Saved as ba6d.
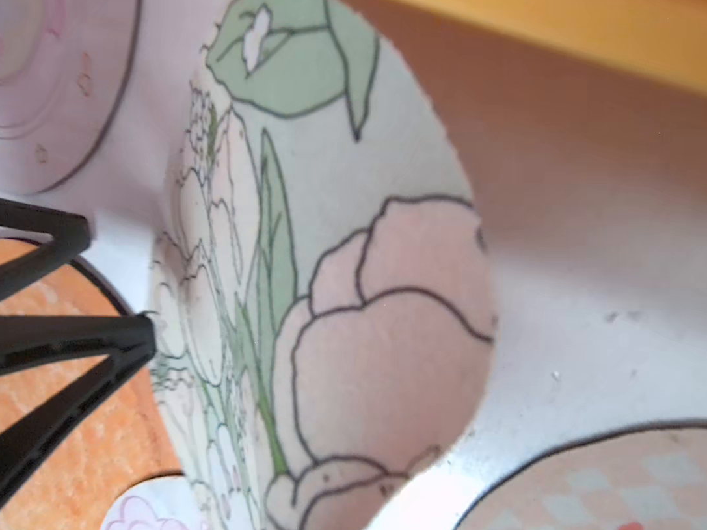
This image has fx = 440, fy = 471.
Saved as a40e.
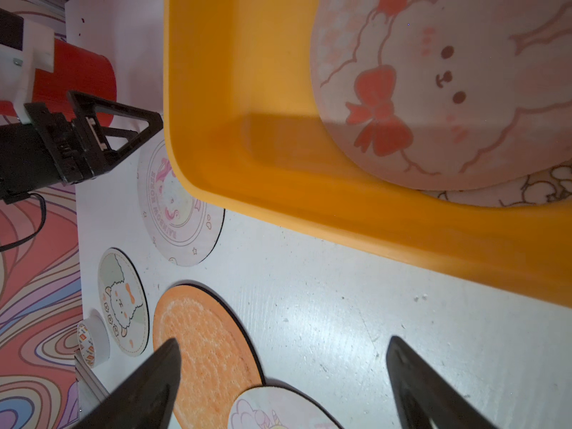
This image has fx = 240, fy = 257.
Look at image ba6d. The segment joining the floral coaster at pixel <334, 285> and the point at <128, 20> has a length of 16.2 centimetres.
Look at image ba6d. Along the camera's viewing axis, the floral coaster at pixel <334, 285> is 7.3 centimetres out.
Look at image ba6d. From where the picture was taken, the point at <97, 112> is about 18.4 centimetres away.
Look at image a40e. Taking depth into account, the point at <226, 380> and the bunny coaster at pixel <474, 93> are 33.7 centimetres apart.
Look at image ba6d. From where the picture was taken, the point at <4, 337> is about 11.3 centimetres away.
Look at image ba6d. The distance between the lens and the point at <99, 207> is 19.1 centimetres.
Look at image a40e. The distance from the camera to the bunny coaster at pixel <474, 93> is 13.6 centimetres.
